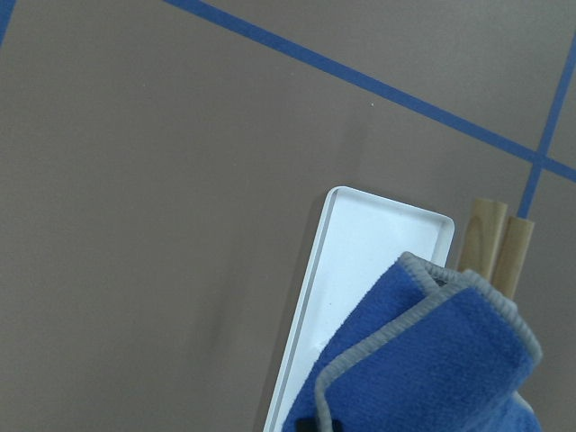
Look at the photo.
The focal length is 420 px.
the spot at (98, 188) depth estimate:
27.1cm
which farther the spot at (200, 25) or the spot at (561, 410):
The spot at (561, 410)
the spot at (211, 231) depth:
29.1cm
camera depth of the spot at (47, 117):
26.1cm
